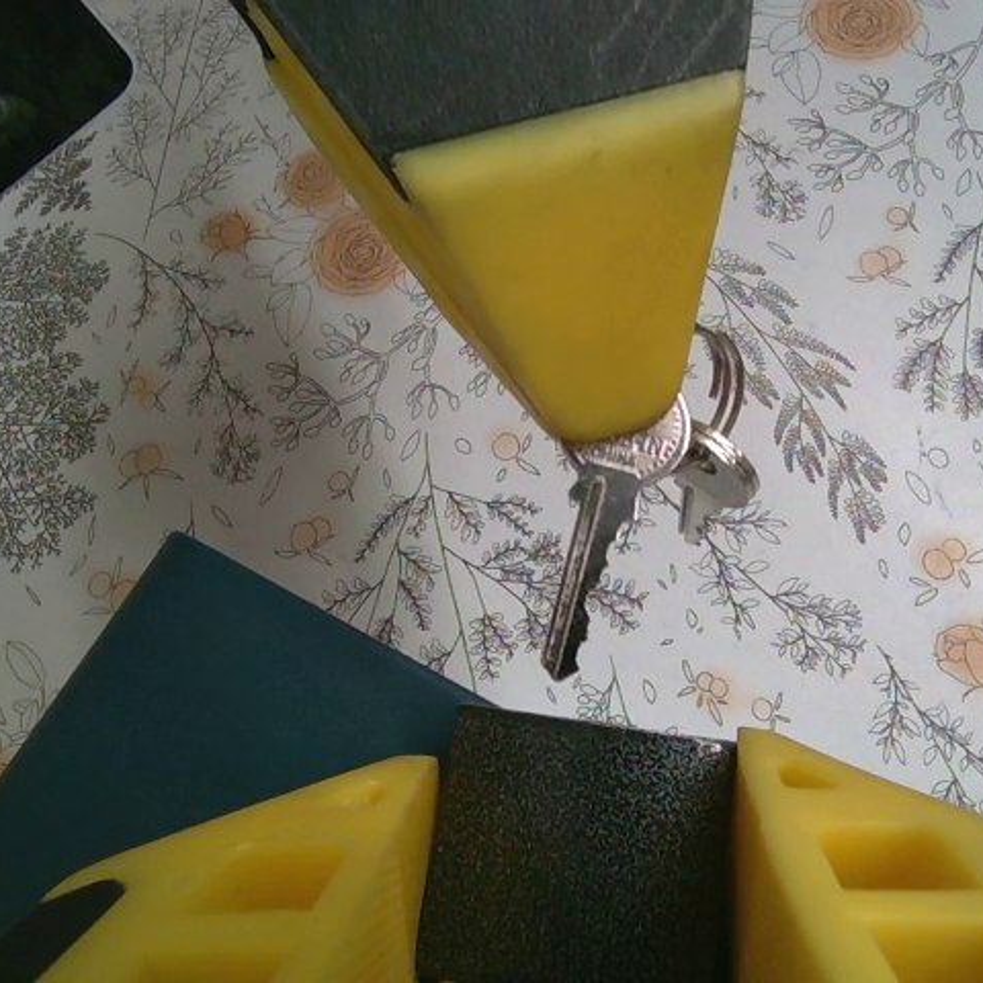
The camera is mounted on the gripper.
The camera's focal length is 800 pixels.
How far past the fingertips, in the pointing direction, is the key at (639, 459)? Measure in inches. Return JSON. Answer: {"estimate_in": 0.8}
